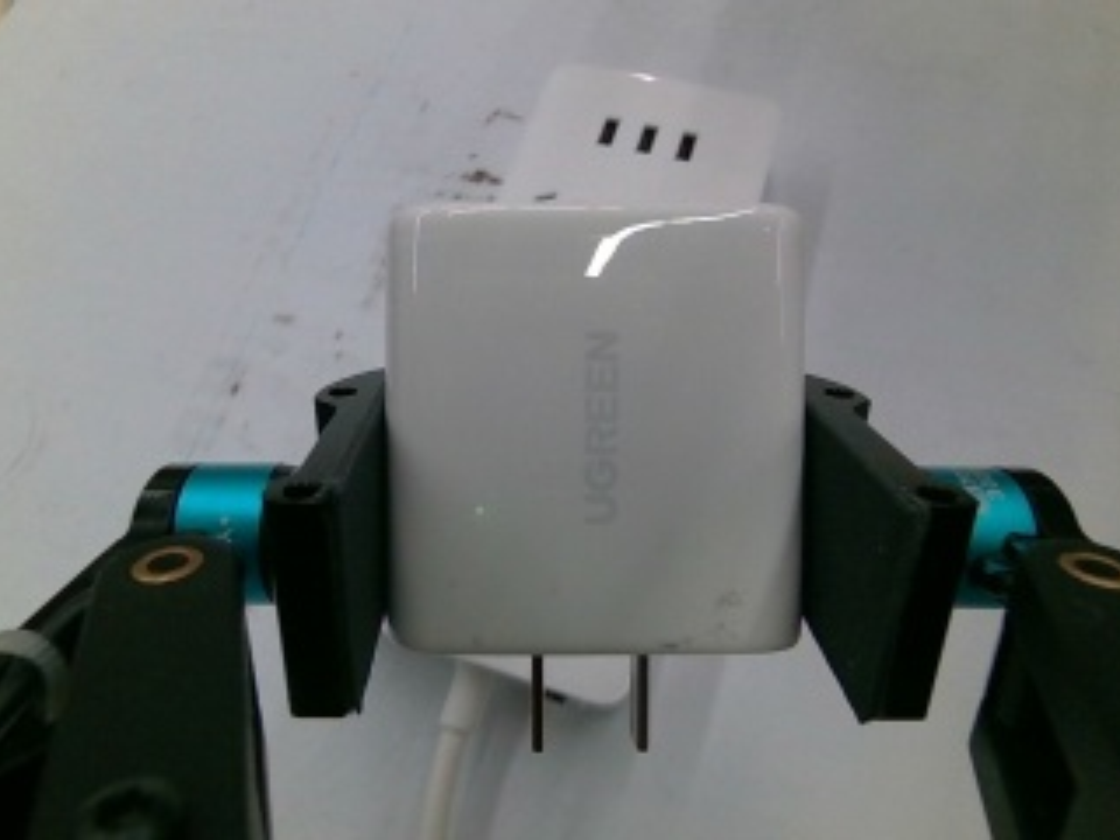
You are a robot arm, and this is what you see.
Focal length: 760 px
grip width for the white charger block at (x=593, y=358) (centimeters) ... 4.9
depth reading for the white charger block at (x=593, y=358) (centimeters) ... 8.8
